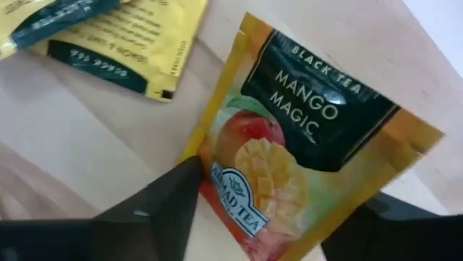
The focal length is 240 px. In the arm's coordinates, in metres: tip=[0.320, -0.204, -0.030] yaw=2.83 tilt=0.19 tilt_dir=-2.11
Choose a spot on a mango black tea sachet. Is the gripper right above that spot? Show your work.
Mango black tea sachet: at (307, 156)
Where the gripper would land: (253, 169)
Gap right in the image ~ 0.007 m
Gap up in the image ~ 0.019 m
Image right, in the arm's axes = (cos(yaw), sin(yaw)) = (cos(2.83), sin(2.83)) = (-0.952, 0.307)
Image up, in the arm's axes = (-sin(yaw), cos(yaw)) = (-0.307, -0.952)
Move = gap right * image right + gap up * image up = 0.007 * (-0.952, 0.307) + 0.019 * (-0.307, -0.952) = (-0.012, -0.016) m
Goal = tip + move = (0.320, -0.204) + (-0.012, -0.016) = (0.308, -0.220) m
Distance to move = sqrt((-0.012)**2 + (-0.016)**2) = 0.02000 m
Lined up (within 0.02 m)? 0.02000 >= 0.02, so no
